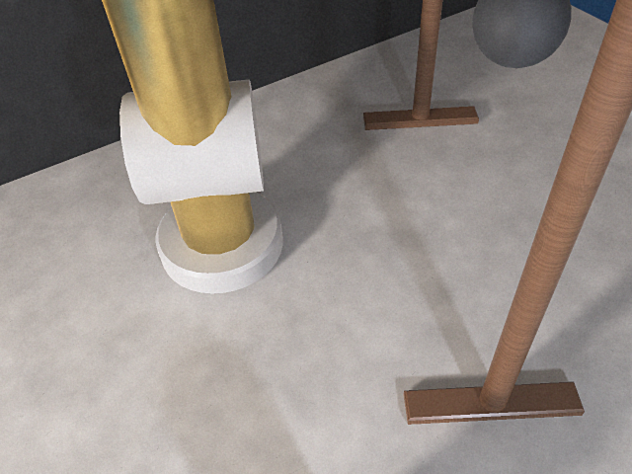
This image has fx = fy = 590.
Tell me how far into the scene the surface at [221, 289] sits, measured from the camera. I need it in mm.
646 millimetres
Give me the depth of the surface at [124, 348]. I need it in mm.
613 millimetres
How far away from the viewer does the surface at [577, 401] sit? I need it in mm.
539 millimetres
How far into the scene is the surface at [239, 213], counting from the camera? I need it in mm.
624 millimetres
How far apart are the surface at [239, 213] and the surface at [346, 233] in real space, point to point? I need it in mm.
145 millimetres
I want to know how far the surface at [346, 233] is from the camera. I need it in mm.
707 millimetres
How far does the surface at [577, 401] sit from the surface at [233, 227]? I need it in mm.
375 millimetres
how far between the surface at [147, 330] and the surface at [221, 289]
I need it in mm.
88 millimetres
